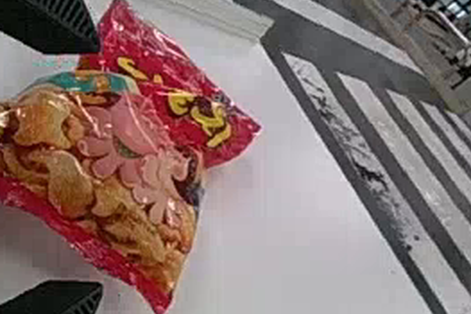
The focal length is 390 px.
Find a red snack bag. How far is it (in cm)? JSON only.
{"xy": [70, 149], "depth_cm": 21.9}
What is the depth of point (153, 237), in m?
0.227
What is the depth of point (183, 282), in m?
0.290
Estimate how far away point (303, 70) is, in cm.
295.0
